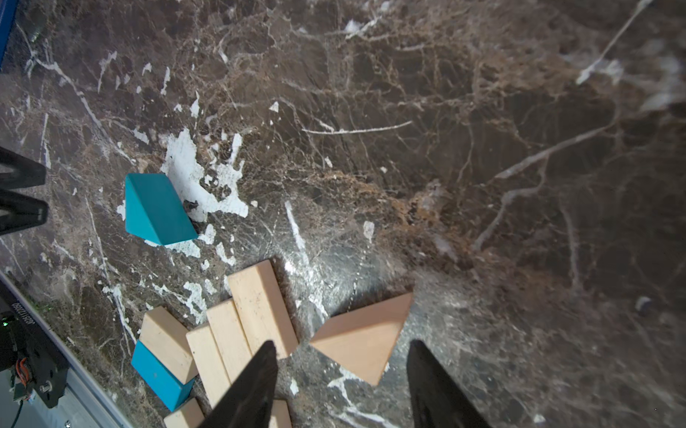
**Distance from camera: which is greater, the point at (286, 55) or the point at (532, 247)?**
the point at (286, 55)

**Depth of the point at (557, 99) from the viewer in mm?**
110mm

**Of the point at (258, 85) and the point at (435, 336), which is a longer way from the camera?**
the point at (258, 85)

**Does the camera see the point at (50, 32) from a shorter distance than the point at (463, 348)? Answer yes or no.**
no

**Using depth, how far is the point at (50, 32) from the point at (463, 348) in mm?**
437mm

